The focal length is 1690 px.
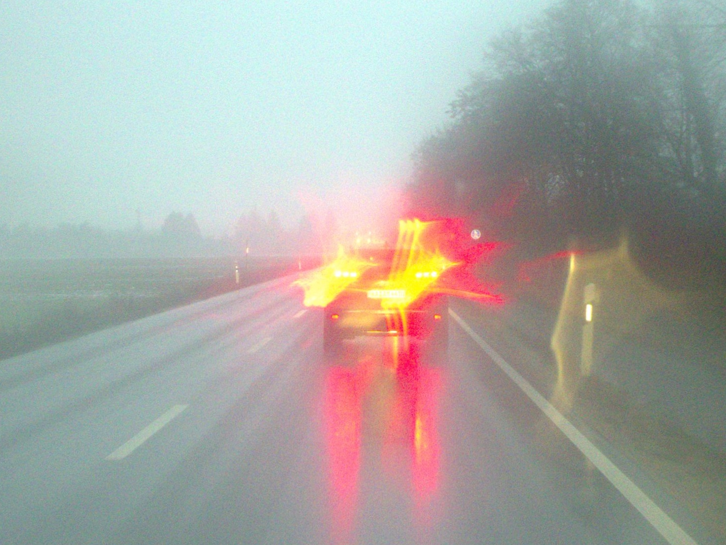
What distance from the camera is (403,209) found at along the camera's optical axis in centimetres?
2266

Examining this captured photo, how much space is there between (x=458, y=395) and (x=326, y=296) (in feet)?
7.23

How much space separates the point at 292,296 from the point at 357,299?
2.91 ft

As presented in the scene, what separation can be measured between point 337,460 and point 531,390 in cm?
475

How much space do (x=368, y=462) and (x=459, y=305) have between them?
240 cm

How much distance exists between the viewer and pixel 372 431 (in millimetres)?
22625

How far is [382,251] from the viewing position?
2254 cm

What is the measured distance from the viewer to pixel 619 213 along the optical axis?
186ft

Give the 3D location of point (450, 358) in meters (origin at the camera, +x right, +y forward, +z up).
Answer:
(1.16, 22.55, -1.14)

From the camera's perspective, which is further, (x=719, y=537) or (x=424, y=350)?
(x=424, y=350)

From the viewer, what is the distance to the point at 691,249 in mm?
35994

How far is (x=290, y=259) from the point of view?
22539 millimetres

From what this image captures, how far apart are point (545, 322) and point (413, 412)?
3500 mm

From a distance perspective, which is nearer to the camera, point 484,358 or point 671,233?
point 484,358

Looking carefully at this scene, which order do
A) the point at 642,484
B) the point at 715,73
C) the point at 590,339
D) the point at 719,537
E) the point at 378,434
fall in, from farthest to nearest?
the point at 715,73 > the point at 378,434 > the point at 590,339 > the point at 642,484 > the point at 719,537

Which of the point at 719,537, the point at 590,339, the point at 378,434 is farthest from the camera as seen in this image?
the point at 378,434

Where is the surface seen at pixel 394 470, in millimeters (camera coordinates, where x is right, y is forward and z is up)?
(422, 22568, -2621)

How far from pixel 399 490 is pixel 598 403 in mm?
5386

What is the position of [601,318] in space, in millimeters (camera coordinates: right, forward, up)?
(2782, 19693, -530)

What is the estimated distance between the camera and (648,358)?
1946cm

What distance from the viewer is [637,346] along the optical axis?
19537mm

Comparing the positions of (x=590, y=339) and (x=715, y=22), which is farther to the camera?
(x=715, y=22)

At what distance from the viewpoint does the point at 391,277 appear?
2254 centimetres
